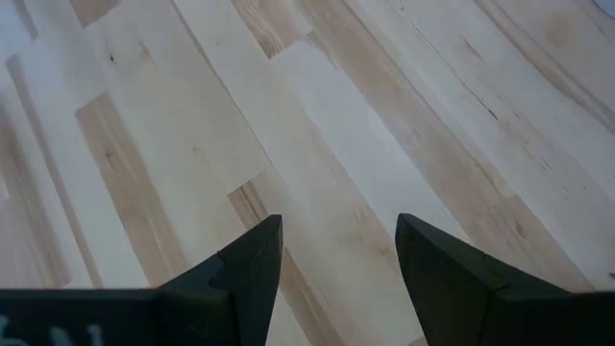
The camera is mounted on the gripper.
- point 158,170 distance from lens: 27.5 cm
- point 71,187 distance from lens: 28.9 cm
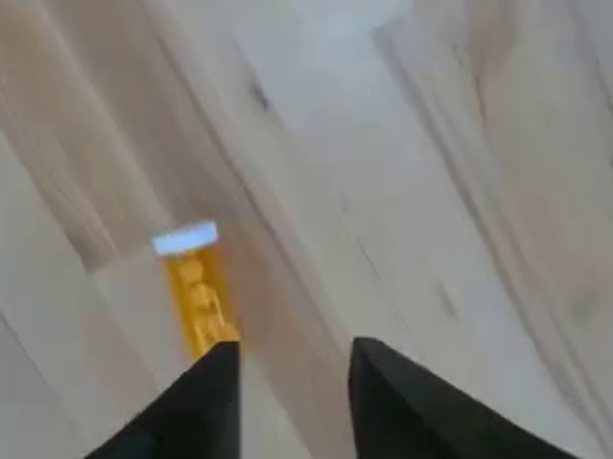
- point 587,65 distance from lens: 26.9 cm
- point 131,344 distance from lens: 26.6 cm
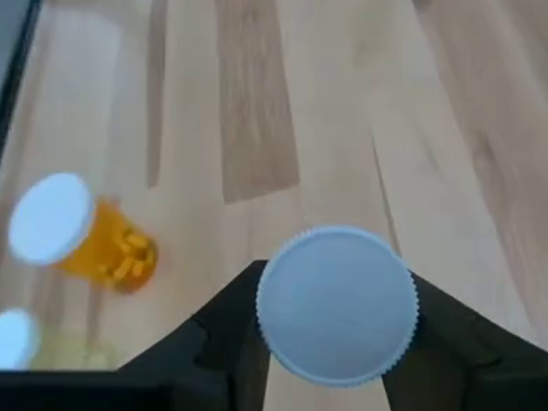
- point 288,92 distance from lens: 28.8 cm
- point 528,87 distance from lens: 23.6 cm
